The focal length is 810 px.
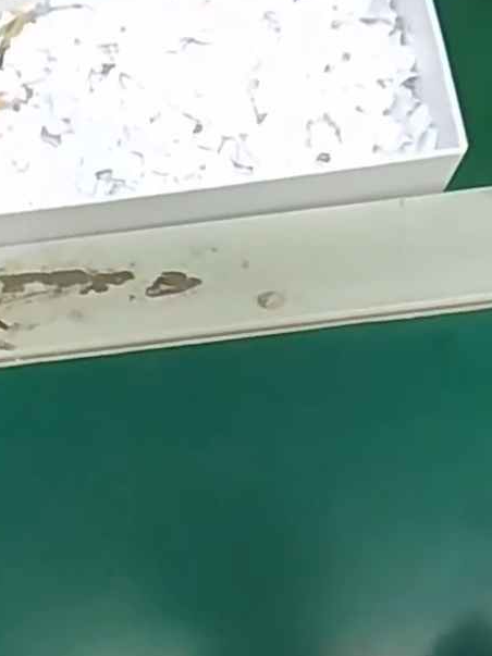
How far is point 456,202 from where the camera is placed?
0.278 m

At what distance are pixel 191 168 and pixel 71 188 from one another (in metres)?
0.040

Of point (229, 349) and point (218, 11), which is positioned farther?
point (218, 11)

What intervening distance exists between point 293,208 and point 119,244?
5.8cm

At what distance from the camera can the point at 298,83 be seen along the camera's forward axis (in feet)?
0.918

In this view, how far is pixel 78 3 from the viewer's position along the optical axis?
28.5cm

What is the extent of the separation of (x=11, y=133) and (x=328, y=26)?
0.113 metres

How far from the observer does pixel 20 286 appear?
0.258m

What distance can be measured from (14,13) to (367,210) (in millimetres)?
146

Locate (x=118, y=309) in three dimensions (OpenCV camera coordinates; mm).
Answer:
(-41, -6, 257)

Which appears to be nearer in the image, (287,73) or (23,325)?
(23,325)

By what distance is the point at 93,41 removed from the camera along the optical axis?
28.0 centimetres

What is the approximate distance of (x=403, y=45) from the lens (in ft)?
0.974

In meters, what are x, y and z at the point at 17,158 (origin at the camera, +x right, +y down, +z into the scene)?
(-0.075, -0.056, 0.264)

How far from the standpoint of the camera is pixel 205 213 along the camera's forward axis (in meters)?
0.269

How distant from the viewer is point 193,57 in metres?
0.282

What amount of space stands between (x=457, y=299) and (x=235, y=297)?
2.74 inches

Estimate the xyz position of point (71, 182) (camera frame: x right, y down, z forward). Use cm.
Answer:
(-5.8, -4.8, 26.7)

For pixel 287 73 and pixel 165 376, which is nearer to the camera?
pixel 165 376

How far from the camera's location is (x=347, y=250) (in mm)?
270

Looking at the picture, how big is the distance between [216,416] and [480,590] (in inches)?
3.76
